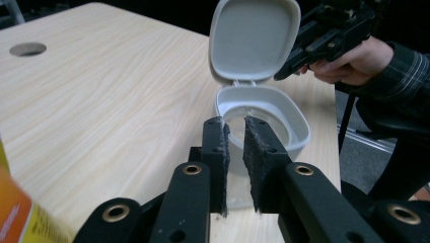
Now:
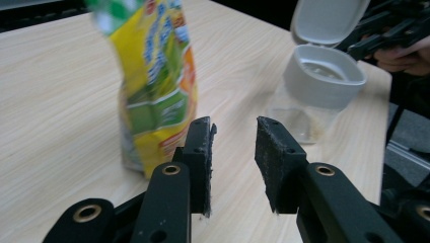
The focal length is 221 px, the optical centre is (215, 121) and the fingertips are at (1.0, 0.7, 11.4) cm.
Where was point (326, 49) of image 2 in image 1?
[256, 86]
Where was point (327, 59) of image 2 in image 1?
[260, 98]
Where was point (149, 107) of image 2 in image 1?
out of view
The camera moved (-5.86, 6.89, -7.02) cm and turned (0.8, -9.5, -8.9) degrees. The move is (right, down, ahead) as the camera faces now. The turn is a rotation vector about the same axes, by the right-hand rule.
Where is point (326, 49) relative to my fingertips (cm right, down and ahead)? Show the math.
In image 1: (256, 86)
Lens distortion: small
Corrected for the turn = (256, 86) rotated by (-0.8, 9.5, 8.9) degrees = (300, 98)
Parallax in y = 98 - 49 = 49 px
Pixels from centre = 98 - 121 = -23 px
Depth = (focal length · move down - pixels from centre · move ahead) / parallax = (221 · 6.89 - (-23) · (-7.02)) / 49 = (1522.69 - 161.46) / 49 = 1361.23 / 49 = 27.8 cm
Right of the camera ≈ 14.1 cm
Down from the camera ≈ -9.2 cm
Offset = (right, down, depth) - fingertips = (14.1, -9.2, 27.8) - (1.0, 0.7, 11.4) = (13.1, -9.9, 16.4) cm
Between the fingers? no
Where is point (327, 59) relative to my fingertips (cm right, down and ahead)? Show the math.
In image 1: (260, 98)
Lens distortion: small
Corrected for the turn = (260, 98) rotated by (-0.8, 9.5, 8.9) degrees = (303, 111)
Parallax in y = 111 - 59 = 52 px
Pixels from centre = 111 - 121 = -10 px
Depth = (focal length · move down - pixels from centre · move ahead) / parallax = (221 · 6.89 - (-10) · (-7.02)) / 52 = (1522.69 - 70.2) / 52 = 1452.49 / 52 = 27.9 cm
Right of the camera ≈ 14.3 cm
Down from the camera ≈ -8.0 cm
Offset = (right, down, depth) - fingertips = (14.3, -8.0, 27.9) - (1.0, 0.7, 11.4) = (13.3, -8.7, 16.5) cm
Between the fingers? no
